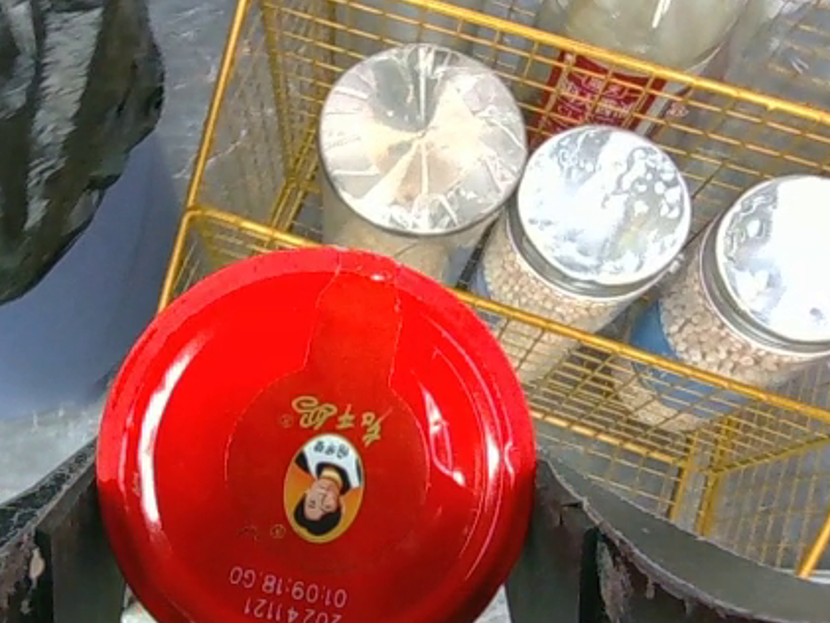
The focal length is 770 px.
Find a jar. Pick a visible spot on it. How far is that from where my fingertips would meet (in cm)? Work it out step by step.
Where the fingertips would meet: pixel (316, 450), depth ≈ 14.9 cm
Jar: pixel (420, 129), depth ≈ 25.3 cm
Ahead = object depth - fingertip depth = 25.3 - 14.9 = 10.4 cm
Right of the fingertips ≈ 3.3 cm
Down from the fingertips ≈ -9.3 cm
Total distance = √(ahead² + right² + down²) = √(10.4² + 3.3² + (-9.3)²) = 14.3 cm
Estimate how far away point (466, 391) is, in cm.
11.5
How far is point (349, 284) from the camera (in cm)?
11.6
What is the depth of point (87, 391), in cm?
40.7
